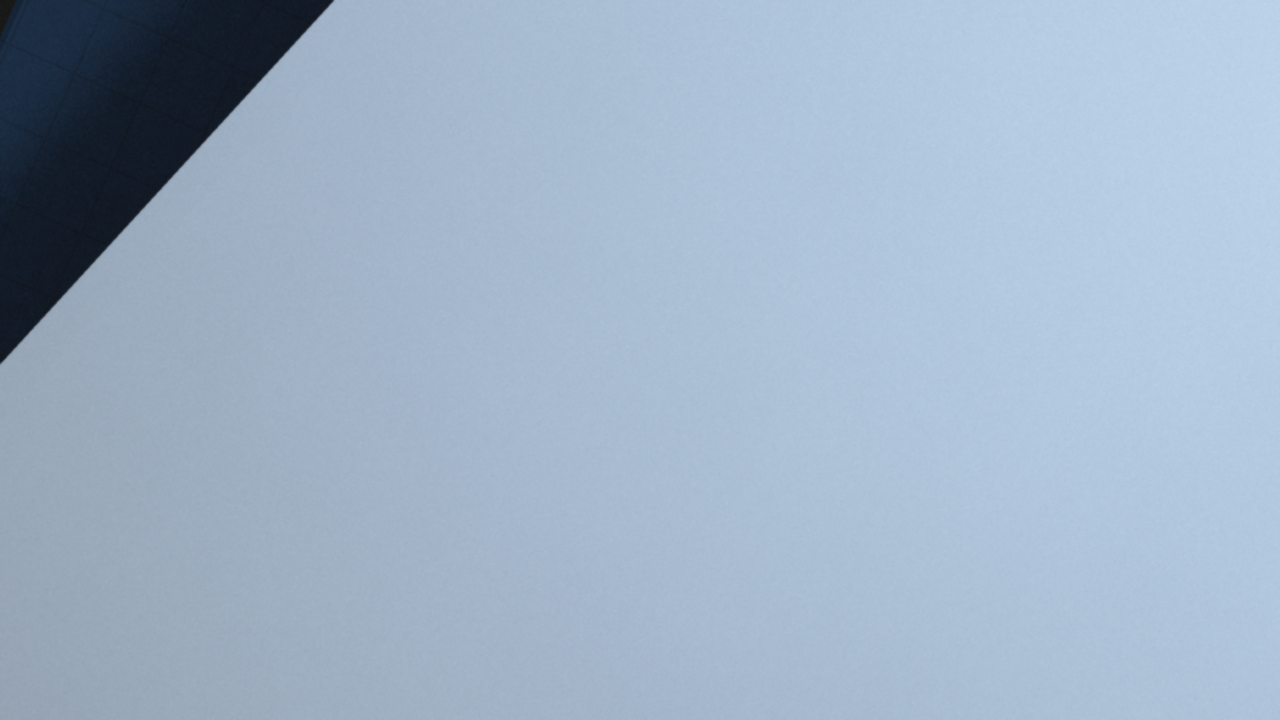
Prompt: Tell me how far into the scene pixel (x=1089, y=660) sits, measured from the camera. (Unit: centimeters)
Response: 32.5 centimetres

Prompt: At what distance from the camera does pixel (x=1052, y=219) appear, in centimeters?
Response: 32.3 centimetres

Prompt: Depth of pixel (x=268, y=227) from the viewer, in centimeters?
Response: 32.3 centimetres

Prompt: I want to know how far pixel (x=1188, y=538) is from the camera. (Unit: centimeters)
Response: 32.4 centimetres

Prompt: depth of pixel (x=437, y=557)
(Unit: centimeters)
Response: 32.4 centimetres

